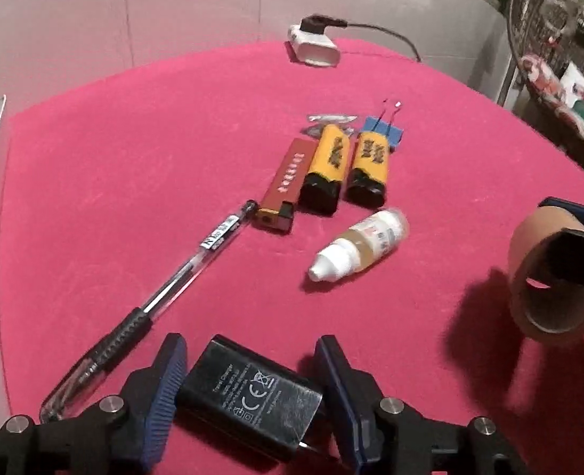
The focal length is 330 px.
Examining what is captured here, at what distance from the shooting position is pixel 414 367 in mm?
128

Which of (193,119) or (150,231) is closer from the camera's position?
(150,231)

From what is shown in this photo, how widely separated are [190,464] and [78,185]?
0.584 ft

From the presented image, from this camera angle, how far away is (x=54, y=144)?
20.7 centimetres

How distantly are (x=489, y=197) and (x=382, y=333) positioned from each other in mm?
167

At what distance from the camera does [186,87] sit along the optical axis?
28.9 cm

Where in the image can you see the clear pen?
(147, 311)

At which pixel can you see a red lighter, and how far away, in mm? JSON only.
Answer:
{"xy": [286, 183], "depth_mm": 182}

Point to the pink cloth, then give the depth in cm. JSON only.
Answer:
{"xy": [414, 183], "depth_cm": 21.9}

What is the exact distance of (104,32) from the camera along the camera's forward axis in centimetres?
26.5

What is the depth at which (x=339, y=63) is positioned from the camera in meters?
0.393

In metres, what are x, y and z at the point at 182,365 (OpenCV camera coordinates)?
(-0.037, 0.044, 0.101)

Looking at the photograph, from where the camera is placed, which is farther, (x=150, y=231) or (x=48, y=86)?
(x=48, y=86)

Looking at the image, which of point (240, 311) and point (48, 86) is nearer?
point (240, 311)

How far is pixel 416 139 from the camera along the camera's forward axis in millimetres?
269

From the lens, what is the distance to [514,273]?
4.18 inches

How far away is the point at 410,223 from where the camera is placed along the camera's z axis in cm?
19.0

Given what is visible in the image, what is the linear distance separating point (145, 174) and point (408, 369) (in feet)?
0.606

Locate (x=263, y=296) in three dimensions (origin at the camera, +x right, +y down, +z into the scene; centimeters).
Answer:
(-1.3, 2.6, 14.4)

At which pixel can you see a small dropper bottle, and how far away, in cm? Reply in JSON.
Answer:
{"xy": [361, 244], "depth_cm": 15.0}

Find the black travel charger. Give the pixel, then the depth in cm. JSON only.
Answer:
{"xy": [251, 396], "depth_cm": 9.1}

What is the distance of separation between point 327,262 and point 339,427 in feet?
0.250

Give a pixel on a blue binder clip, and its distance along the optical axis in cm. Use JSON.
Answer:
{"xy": [384, 130], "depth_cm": 24.9}
